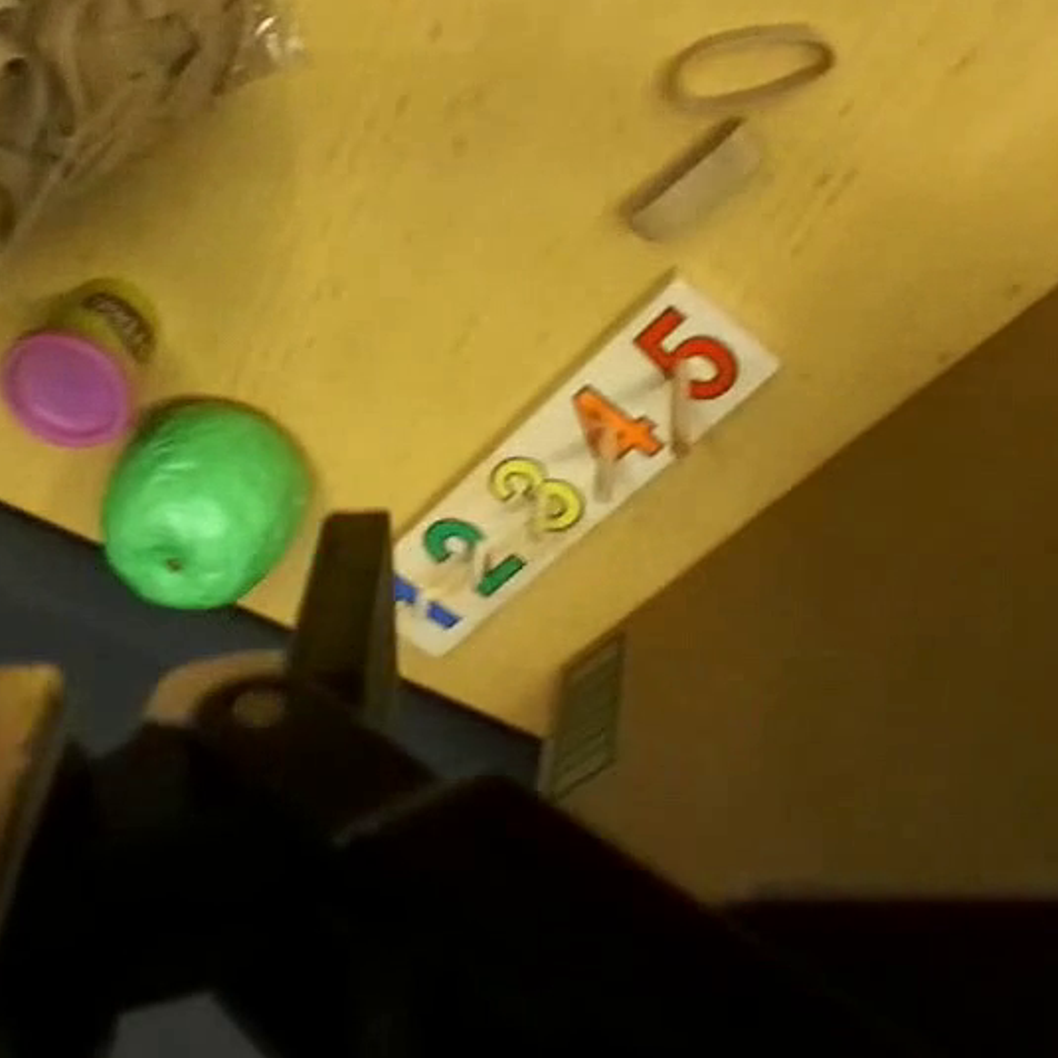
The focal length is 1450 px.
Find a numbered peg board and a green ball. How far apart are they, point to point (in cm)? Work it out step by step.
Numbered peg board: at (673, 368), depth ≈ 53.9 cm
Green ball: at (208, 487), depth ≈ 54.5 cm
Difference in the image plane ≈ 18.0 cm
Depth difference = 54.5 - 53.9 = 0.6 cm
Total distance = sqrt(difference in the image plane^2 + depth difference^2) = sqrt(18.0^2 + 0.6^2) = 18.0 cm
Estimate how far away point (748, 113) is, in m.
0.491
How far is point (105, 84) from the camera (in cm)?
40.6
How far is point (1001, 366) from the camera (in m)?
0.504
